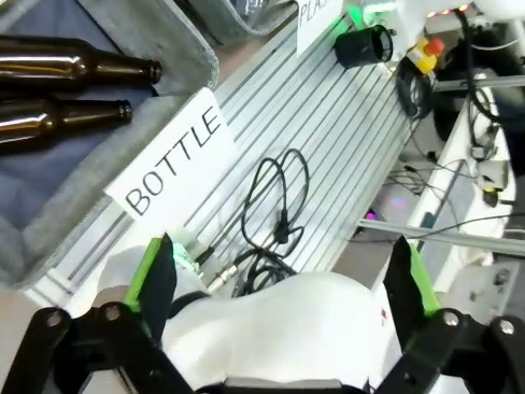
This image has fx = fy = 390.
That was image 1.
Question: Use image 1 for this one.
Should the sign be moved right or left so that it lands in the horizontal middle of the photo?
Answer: right

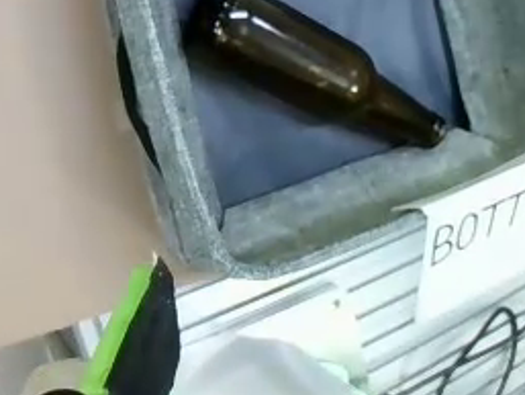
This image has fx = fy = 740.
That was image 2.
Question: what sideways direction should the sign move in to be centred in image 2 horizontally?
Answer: left

